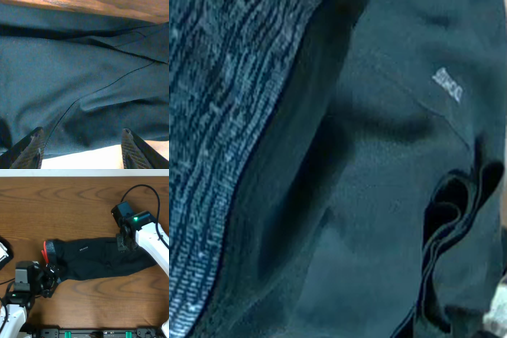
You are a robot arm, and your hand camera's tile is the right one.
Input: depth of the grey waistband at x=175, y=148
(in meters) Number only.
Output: 0.087
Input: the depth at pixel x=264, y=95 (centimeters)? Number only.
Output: 10.2
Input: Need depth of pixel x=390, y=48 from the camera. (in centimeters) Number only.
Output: 16.9
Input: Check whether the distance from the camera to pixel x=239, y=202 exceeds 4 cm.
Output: yes
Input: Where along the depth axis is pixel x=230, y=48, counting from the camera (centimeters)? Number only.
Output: 9.2
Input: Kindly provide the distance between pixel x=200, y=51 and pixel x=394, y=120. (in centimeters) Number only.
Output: 10.5
